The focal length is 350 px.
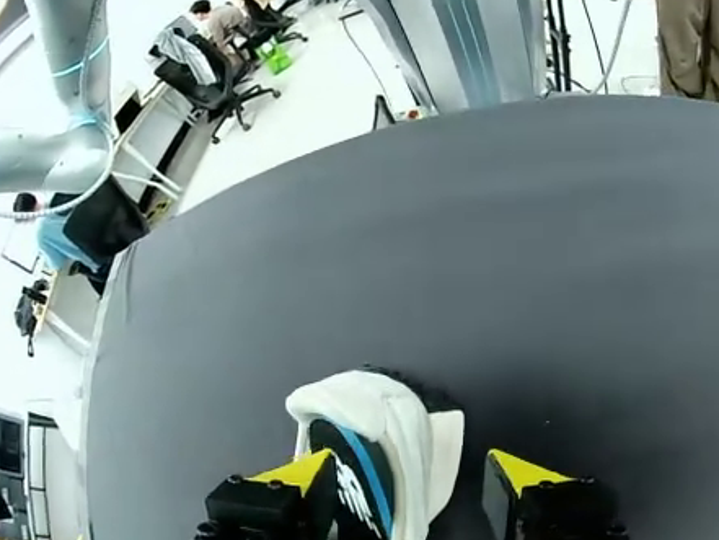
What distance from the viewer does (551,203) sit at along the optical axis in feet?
0.87

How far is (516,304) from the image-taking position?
0.24m

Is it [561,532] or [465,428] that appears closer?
[561,532]

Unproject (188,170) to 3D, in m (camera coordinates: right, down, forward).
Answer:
(-1.574, -0.945, 2.792)

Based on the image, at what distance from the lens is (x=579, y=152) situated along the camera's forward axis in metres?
0.28

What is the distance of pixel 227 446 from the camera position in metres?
0.31

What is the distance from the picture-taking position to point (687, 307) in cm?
17.1

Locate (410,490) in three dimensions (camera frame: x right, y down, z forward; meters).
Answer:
(0.020, 0.099, 0.132)

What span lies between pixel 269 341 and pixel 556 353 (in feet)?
0.88

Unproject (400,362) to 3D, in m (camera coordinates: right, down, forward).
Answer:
(0.032, 0.073, 0.265)

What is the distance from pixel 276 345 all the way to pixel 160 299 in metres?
0.30

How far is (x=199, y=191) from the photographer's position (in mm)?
2415

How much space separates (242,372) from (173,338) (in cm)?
17.2

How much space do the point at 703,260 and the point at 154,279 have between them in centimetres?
75.1

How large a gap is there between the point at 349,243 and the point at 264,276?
11.2 centimetres

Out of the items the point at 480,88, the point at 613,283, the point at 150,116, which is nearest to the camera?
the point at 613,283

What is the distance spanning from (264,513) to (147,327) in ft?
1.77

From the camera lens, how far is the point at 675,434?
0.14 metres

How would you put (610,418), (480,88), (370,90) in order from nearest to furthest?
(610,418), (480,88), (370,90)

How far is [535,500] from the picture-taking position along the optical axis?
0.07 meters

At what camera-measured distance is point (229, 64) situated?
216.3 centimetres

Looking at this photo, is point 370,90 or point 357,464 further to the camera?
point 370,90

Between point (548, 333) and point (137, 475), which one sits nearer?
point (548, 333)
